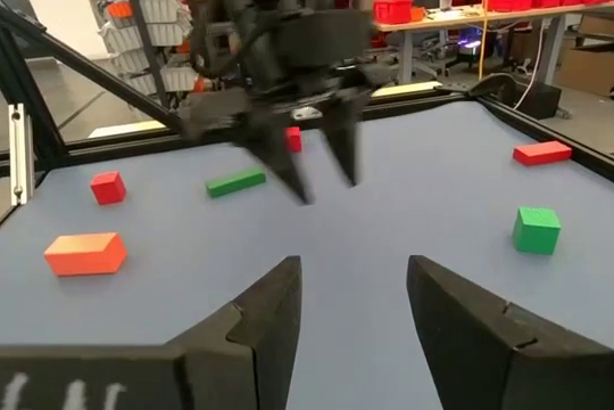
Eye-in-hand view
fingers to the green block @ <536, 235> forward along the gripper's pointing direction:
19.1cm
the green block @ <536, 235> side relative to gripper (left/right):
Right
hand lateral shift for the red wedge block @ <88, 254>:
Left: 22.0cm
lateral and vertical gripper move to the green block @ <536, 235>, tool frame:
Right: 17.7cm, then down: 7.8cm
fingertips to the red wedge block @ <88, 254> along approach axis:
19.8cm
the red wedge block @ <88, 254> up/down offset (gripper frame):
Down: 10.1cm
